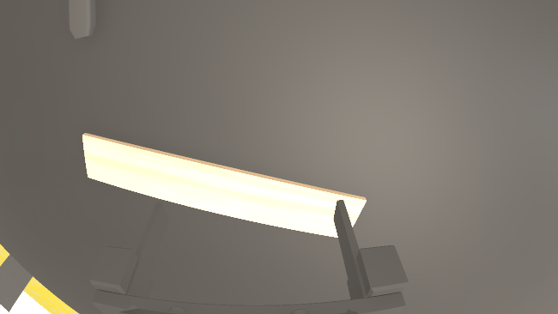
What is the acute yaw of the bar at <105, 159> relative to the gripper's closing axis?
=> 14 deg
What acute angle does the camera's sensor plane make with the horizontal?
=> 27 deg
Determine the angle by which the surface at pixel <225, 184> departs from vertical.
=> 90 deg
